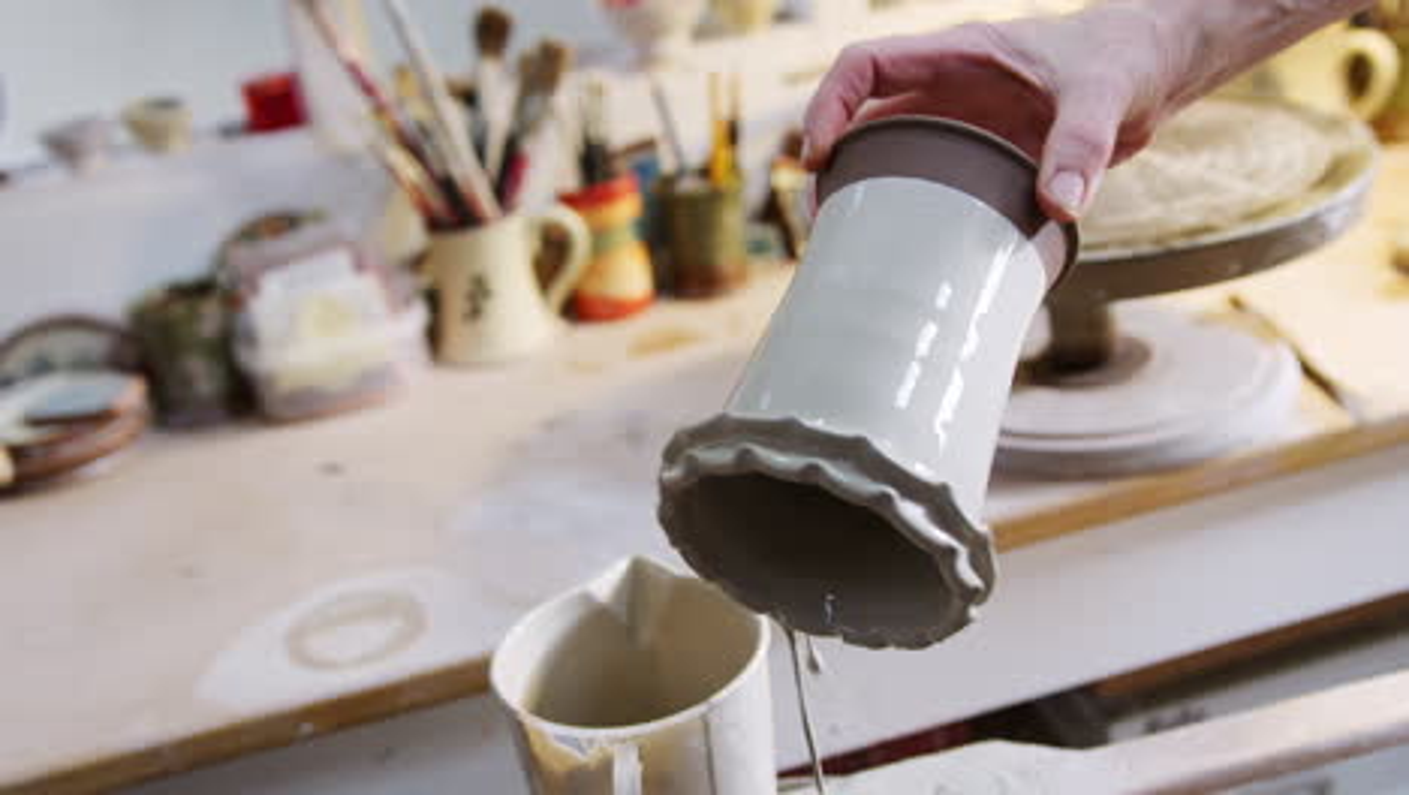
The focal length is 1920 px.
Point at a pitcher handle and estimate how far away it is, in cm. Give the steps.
Location: (573, 251)
Endpoints: (555, 314), (567, 209)
Size in pixels = sqrt((567 - 555)^2 + (314 - 209)^2) = 106 px
Physical size: about 7.0 cm
Distance = focal length * physical size / size in pixels = 1920 * 7.0 / 106 = 126.8 cm
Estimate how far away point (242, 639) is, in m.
0.97
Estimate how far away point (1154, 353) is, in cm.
109.7
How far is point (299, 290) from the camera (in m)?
1.18
